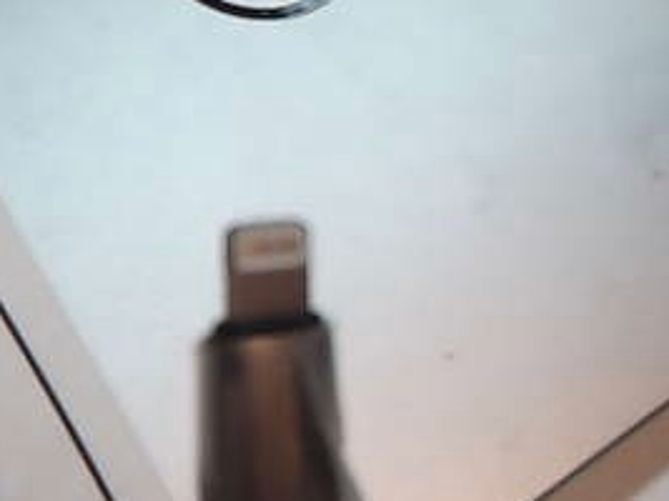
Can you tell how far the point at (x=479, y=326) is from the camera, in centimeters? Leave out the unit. 19.0
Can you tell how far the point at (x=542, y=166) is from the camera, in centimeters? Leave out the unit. 20.6
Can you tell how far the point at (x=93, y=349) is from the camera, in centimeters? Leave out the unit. 17.5
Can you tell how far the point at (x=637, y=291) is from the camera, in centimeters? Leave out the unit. 20.0
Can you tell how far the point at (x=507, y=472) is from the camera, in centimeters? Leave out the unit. 18.1
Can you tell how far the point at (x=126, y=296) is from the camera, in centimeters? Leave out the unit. 17.9
